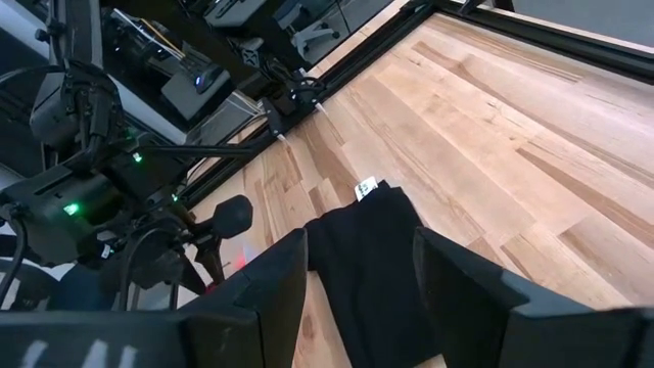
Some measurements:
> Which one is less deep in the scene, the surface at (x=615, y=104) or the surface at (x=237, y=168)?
The surface at (x=615, y=104).
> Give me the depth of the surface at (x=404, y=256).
39.2 cm.
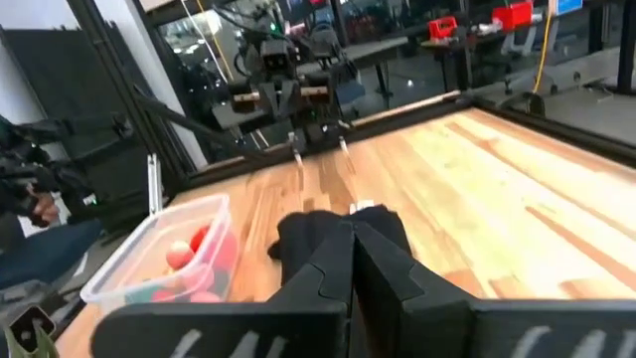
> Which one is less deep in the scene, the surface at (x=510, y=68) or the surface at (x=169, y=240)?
The surface at (x=169, y=240).
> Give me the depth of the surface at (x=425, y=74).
371.1 cm.
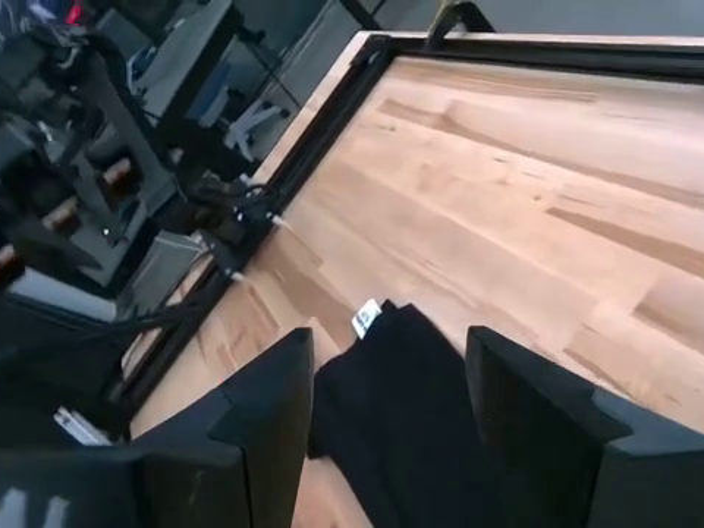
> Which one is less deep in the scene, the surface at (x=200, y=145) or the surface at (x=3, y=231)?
The surface at (x=3, y=231).
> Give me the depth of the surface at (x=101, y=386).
80.1 cm.
